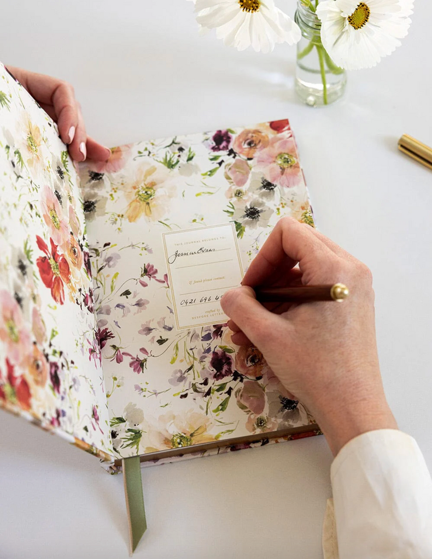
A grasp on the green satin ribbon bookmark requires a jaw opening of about 0.012 metres.
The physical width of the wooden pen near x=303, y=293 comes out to 0.010 metres.
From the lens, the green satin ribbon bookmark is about 0.534 metres away.
